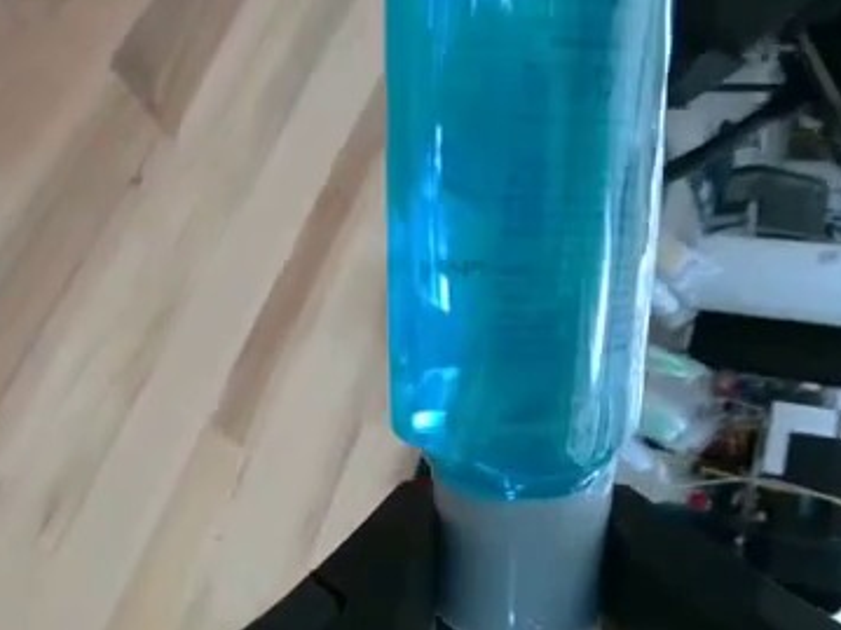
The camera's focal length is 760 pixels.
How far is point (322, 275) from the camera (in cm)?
41.5
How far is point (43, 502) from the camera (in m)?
0.279
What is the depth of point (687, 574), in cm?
7.6
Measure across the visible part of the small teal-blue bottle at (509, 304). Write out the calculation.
True size ≈ 2.8 cm
Edges: (390, 304), (647, 304)
Size in pixels = 647 - 390 = 257 px
